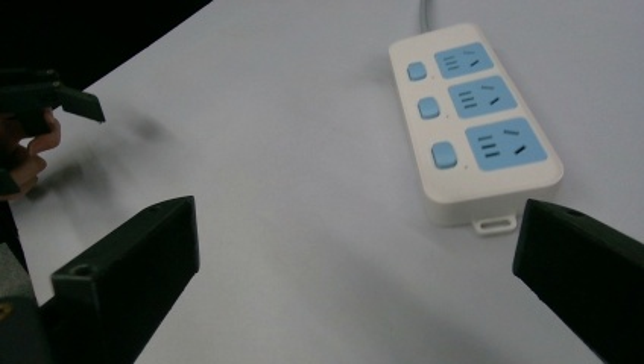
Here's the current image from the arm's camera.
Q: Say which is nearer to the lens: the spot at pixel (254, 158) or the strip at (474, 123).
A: the strip at (474, 123)
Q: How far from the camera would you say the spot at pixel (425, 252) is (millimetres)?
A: 191 mm
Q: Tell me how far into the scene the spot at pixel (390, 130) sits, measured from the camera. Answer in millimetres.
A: 254 mm
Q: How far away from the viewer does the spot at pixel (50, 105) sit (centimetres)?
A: 29.2 cm
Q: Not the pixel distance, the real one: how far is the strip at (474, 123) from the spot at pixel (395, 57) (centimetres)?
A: 9.5 cm
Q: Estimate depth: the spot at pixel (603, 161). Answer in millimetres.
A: 191 mm
